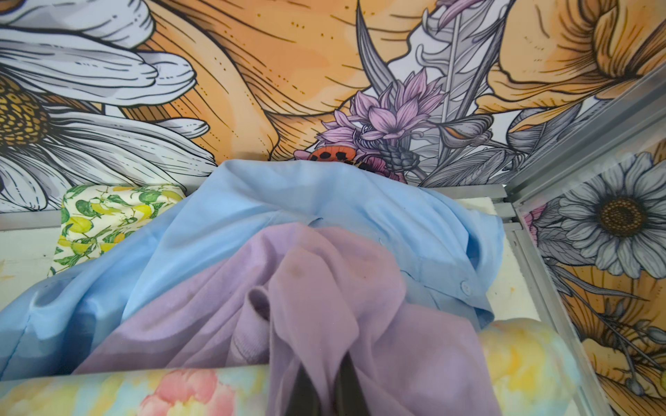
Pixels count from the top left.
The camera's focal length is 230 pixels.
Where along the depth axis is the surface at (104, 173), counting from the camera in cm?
24.5 cm.
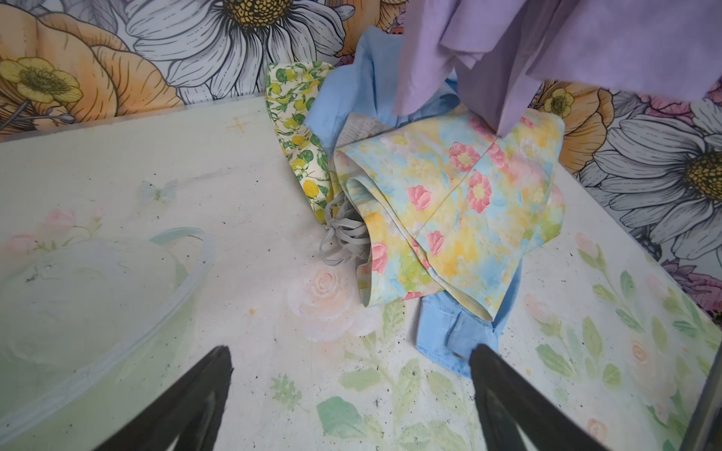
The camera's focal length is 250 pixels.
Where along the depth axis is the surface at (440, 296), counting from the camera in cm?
33.6 cm.
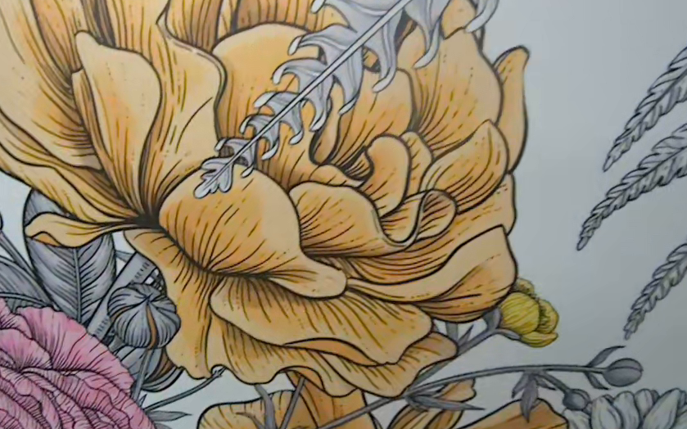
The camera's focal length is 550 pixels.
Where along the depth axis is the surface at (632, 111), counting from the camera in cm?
34.2 cm.
